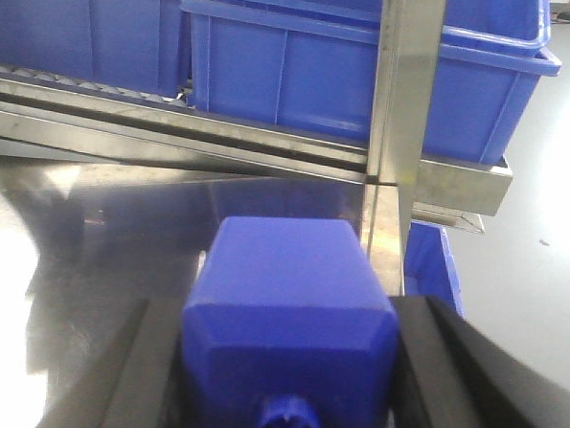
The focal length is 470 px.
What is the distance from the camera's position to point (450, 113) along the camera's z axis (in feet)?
2.069

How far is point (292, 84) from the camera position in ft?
2.111

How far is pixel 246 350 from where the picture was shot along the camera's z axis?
0.089 m

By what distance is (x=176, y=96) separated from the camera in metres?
0.735

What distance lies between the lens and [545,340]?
4.240ft

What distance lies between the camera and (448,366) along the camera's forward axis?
0.309 ft

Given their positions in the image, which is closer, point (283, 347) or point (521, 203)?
point (283, 347)

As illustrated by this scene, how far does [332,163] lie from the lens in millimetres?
654

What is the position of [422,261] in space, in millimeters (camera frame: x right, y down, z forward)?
(350, 122, 1211)

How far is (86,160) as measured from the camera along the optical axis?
0.677 metres

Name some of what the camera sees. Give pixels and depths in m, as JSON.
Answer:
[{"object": "upright steel post", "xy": [402, 101], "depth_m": 0.568}]

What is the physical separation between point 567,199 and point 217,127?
167.8cm

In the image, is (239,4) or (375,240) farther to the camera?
(239,4)

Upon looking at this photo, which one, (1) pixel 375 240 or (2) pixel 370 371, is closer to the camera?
(2) pixel 370 371

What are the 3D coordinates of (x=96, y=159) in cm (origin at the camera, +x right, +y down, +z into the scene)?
(-26.7, -7.8, 67.4)

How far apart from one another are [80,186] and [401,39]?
431mm

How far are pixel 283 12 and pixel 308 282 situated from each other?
1.889 ft

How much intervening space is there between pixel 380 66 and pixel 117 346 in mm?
522
